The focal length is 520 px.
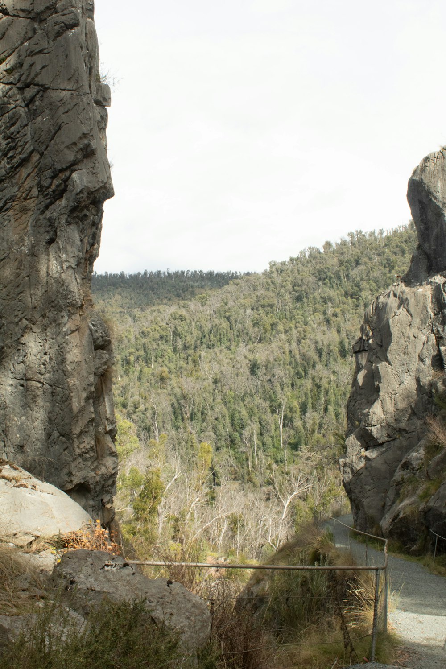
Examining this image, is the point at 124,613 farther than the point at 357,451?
No

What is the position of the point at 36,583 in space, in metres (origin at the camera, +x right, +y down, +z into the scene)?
(-1.69, 2.25, 4.71)

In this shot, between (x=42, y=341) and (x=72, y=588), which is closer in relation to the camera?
(x=72, y=588)

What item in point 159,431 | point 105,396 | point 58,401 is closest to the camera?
point 58,401

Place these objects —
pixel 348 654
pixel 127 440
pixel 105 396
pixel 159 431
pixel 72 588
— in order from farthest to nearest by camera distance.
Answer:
pixel 159 431 → pixel 127 440 → pixel 105 396 → pixel 348 654 → pixel 72 588

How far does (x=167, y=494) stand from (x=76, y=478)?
25.8m

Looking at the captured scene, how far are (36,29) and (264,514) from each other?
36330 millimetres

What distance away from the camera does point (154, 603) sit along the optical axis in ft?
13.4

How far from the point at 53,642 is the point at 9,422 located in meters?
5.98

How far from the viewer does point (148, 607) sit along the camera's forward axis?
3.96 m

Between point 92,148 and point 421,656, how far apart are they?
900 centimetres

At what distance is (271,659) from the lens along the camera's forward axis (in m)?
4.39

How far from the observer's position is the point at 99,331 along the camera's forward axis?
961cm

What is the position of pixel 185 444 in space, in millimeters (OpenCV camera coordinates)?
(-4947, 14663, 69125)

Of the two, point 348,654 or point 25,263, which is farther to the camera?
point 25,263

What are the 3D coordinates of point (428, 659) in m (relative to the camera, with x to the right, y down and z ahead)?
(2.20, 3.48, 5.57)

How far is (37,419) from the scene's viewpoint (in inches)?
340

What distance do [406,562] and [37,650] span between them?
1094 centimetres

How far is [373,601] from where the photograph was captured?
569 cm

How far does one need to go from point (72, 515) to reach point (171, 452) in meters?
52.1

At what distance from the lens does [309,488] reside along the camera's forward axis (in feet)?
143

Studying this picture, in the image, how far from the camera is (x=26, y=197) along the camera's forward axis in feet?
29.8

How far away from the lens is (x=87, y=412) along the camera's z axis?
9.09 m
